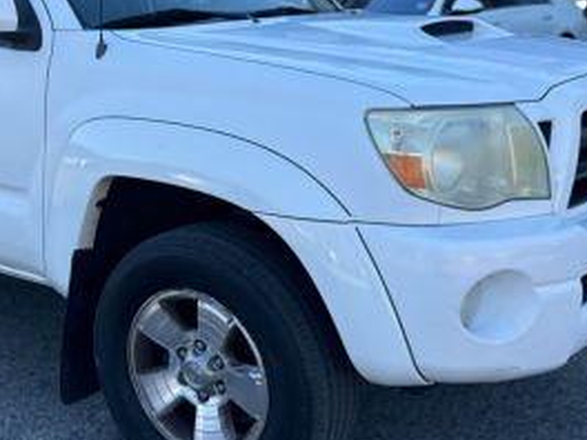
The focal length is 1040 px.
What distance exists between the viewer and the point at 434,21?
4104 millimetres

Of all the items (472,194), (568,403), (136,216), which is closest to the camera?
(472,194)

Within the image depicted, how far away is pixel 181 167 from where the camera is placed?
10.2 ft

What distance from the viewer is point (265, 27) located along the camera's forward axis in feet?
12.2

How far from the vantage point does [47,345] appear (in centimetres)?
456

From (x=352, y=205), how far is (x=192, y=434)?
1.01 metres

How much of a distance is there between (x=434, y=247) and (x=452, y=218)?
0.14 metres

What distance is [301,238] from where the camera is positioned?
2.93 meters

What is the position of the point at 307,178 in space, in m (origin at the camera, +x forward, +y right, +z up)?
(2.93, 0.04, 0.12)

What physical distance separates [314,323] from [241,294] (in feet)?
0.74

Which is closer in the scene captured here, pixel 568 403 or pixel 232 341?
pixel 232 341

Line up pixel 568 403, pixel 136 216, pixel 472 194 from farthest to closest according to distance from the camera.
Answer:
pixel 568 403
pixel 136 216
pixel 472 194

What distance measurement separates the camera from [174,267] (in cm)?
317

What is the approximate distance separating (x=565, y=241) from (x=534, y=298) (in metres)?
0.20

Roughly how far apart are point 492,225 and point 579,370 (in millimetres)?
1853

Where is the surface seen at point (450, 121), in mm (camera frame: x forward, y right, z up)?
(2936, 423, 273)

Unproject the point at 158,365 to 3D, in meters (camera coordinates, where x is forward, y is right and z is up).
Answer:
(3.43, -0.44, -0.48)

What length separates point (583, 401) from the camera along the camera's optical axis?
168 inches

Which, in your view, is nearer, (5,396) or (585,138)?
(585,138)

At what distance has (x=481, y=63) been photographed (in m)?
3.34

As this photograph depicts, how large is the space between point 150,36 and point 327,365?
1.23 m

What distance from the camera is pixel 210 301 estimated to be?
3176 mm

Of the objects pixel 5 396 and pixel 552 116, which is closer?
pixel 552 116
